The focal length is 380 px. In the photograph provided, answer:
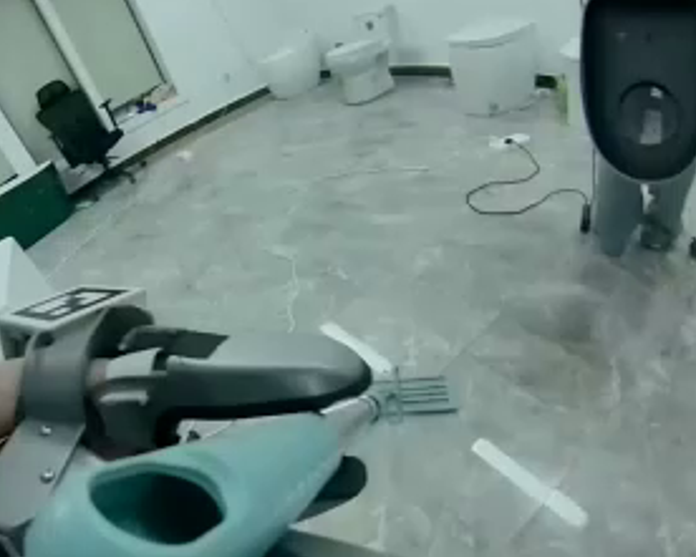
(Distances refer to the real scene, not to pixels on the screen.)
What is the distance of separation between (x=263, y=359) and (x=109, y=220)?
289.7cm

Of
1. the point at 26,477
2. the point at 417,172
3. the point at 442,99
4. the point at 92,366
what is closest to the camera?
the point at 26,477

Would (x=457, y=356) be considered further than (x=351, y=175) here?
No

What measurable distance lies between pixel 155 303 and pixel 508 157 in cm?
181.1

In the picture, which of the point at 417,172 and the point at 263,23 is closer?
the point at 417,172

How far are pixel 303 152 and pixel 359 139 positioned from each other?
358 mm

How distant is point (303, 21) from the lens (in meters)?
3.803

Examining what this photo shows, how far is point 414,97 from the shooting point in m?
2.946

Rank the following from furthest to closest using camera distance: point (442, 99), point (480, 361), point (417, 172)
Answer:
point (442, 99), point (417, 172), point (480, 361)

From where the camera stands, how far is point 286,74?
144.21 inches

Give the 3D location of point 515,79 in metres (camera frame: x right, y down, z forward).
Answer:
(1.075, -1.215, 2.328)

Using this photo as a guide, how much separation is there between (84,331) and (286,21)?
4795 mm

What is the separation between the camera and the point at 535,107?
7.883 feet

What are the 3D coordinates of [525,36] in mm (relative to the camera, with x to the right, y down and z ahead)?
(1147, -1457, 2225)

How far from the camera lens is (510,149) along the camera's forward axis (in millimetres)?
1982

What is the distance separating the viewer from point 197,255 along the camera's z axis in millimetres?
1743

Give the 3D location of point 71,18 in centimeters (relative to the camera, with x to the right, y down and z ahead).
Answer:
(-239.1, -266.2, 272.1)

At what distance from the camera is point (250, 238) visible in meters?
1.756

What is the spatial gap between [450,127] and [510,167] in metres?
0.642

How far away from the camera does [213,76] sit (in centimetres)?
383.5

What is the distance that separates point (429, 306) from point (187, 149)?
9.757 ft

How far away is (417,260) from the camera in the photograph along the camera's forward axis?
4.643 ft
